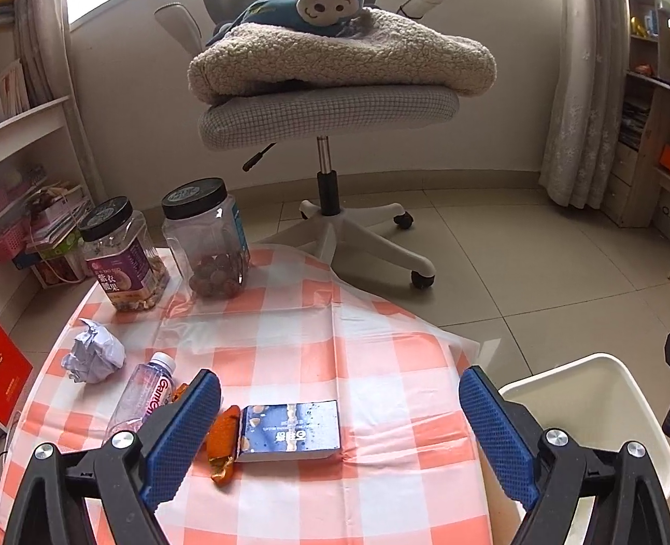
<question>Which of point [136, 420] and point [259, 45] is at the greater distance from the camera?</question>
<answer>point [259, 45]</answer>
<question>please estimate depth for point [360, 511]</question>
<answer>around 211 mm</answer>
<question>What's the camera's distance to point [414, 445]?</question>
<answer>around 256 mm</answer>
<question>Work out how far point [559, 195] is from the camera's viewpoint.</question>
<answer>around 1045 mm</answer>
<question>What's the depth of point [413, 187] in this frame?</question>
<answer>around 1292 mm</answer>
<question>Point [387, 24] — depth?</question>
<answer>around 426 mm</answer>
